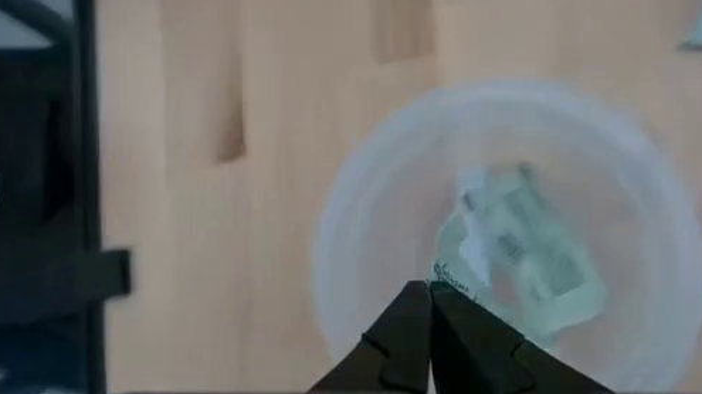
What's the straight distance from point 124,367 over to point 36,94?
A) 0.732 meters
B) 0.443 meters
B
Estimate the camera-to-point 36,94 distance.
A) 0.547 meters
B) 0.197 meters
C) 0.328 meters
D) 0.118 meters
A
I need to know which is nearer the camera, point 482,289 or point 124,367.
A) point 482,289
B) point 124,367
A
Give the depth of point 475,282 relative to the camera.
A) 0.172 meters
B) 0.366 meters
A
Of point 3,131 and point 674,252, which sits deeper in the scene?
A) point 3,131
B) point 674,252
A
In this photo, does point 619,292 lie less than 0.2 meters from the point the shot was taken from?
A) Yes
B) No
A
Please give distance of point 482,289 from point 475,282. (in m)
0.004 meters
